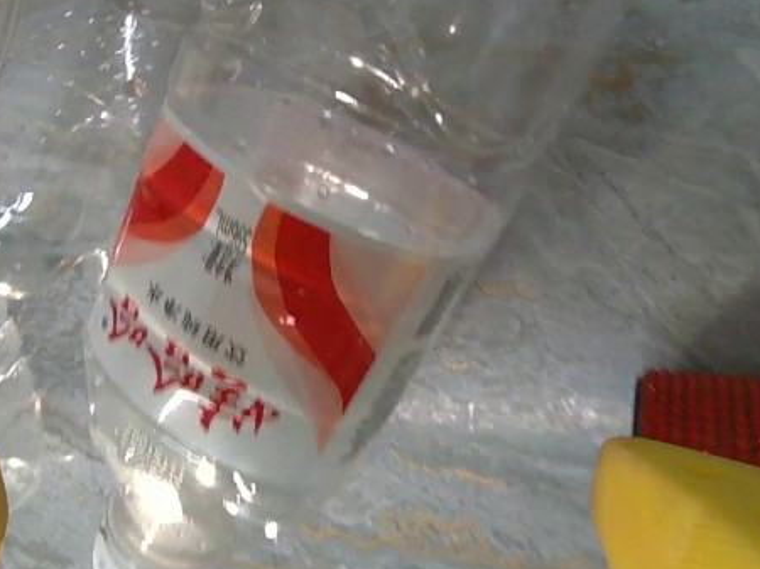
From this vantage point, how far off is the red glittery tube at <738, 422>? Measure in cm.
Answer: 10.3 centimeters.
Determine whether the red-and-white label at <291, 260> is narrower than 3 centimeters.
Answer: No.
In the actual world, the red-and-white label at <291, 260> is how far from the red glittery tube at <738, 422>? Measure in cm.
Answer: 7.6 centimeters.
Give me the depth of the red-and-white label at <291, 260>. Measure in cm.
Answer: 9.7 centimeters.
